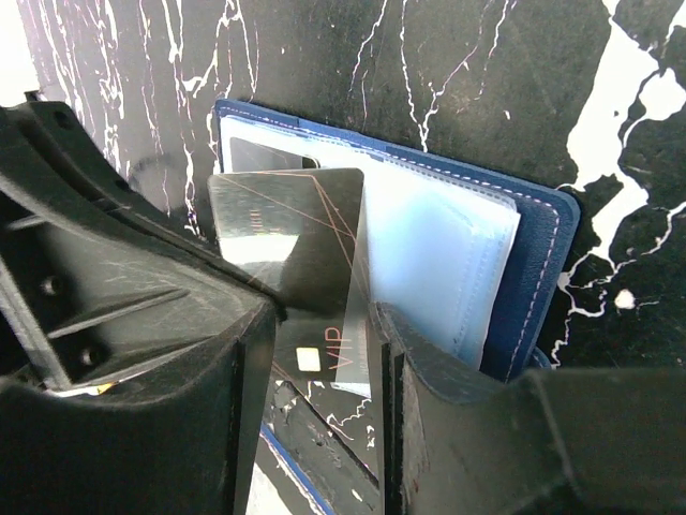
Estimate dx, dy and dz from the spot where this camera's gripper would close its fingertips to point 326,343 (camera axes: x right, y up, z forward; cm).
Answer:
(0.1, -1.4, 1.1)

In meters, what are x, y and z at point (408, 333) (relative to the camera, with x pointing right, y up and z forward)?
(0.017, -0.018, 0.108)

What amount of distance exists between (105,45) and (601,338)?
338 mm

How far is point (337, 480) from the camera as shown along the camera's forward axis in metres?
0.24

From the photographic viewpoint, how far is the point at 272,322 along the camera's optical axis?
13.8cm

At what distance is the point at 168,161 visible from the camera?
267 mm

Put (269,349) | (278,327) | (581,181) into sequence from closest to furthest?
(581,181), (269,349), (278,327)

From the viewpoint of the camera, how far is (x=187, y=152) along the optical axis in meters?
0.24

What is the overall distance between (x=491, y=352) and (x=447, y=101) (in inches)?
2.83

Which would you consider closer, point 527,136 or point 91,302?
point 527,136

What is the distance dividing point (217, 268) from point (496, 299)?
3.83 inches

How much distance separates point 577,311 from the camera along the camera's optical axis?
0.343 ft

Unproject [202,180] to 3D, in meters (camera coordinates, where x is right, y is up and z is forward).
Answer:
(-0.081, 0.046, 0.239)

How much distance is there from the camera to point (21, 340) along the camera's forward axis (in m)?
0.14

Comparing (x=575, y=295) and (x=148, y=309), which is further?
(x=148, y=309)

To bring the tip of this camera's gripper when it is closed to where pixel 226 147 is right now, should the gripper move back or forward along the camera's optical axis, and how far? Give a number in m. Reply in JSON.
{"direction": "forward", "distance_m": 0.032}

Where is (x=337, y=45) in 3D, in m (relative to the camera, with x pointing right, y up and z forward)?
(-0.002, 0.070, 0.135)

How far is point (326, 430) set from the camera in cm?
22.9

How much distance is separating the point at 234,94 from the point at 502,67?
0.416 feet

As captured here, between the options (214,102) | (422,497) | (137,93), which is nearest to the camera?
(422,497)

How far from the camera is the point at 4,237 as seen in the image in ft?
0.44

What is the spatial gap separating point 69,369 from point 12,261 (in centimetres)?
4.2

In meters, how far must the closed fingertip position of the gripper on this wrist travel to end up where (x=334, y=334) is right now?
0.01

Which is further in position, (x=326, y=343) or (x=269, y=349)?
(x=326, y=343)

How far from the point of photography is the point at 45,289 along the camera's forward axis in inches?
5.64

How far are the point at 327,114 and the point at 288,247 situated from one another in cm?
4.9

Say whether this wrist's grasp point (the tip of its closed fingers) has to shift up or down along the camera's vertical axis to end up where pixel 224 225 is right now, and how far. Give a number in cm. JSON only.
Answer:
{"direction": "up", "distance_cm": 2.9}
